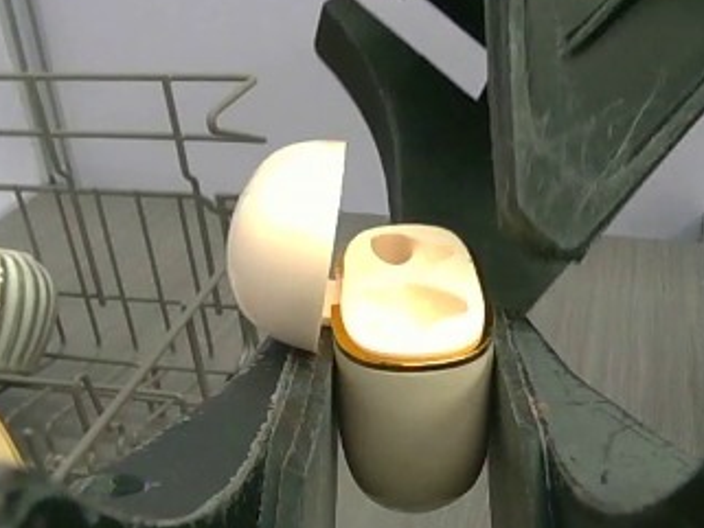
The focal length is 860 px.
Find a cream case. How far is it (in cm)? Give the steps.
Position in the image: (400, 301)
Opposite edges: (272, 157), (481, 468)
Span in the image = sqrt((481 - 272)^2 + (468 - 157)^2) = 375 px
Real span ≈ 5.3 cm
Distance = focal length * real span / span in the image = 860 * 5.3 / 375 = 12.2 cm
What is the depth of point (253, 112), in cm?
90.1
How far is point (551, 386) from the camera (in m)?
0.103
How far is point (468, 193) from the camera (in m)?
0.218
